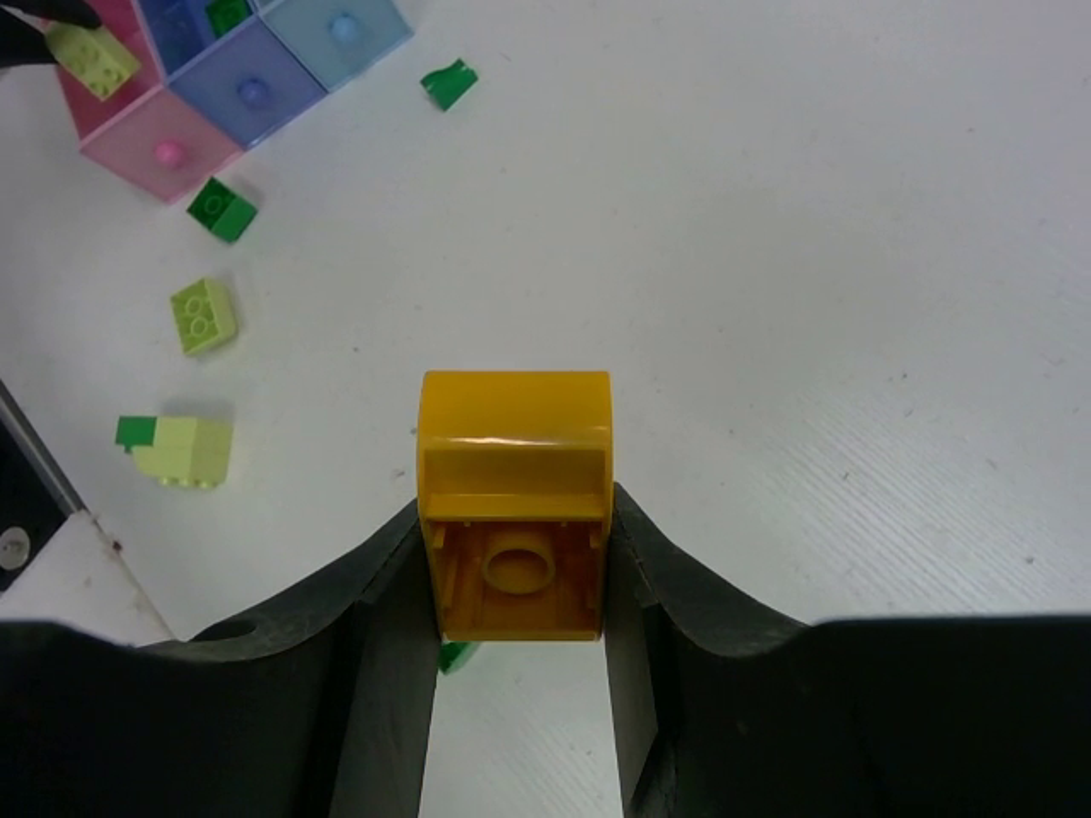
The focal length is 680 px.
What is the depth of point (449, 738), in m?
0.367
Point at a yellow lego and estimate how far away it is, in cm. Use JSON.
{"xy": [92, 55], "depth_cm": 42.0}
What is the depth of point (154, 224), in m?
0.500
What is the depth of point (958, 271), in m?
0.341
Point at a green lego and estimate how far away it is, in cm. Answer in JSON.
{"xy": [202, 311], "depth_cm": 44.5}
